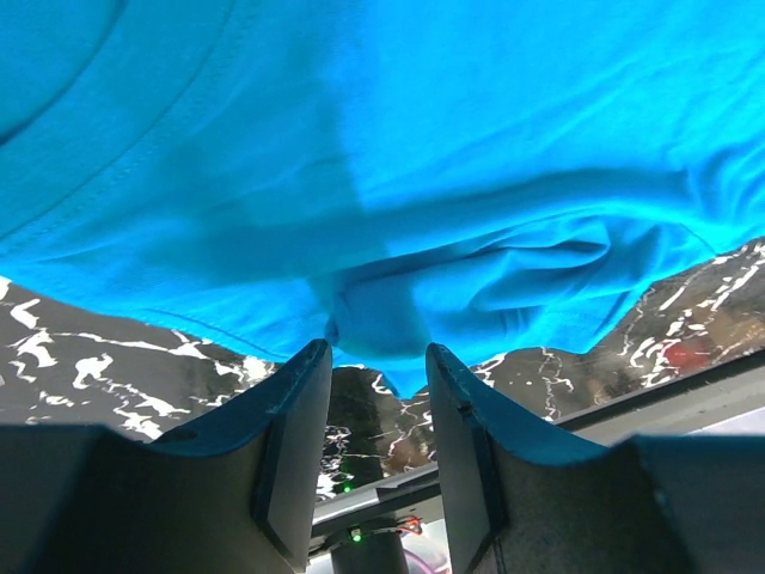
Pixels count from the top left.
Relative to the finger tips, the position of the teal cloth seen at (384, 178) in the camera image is higher.
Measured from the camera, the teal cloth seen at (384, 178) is 141 mm away.
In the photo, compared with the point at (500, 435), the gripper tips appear higher.
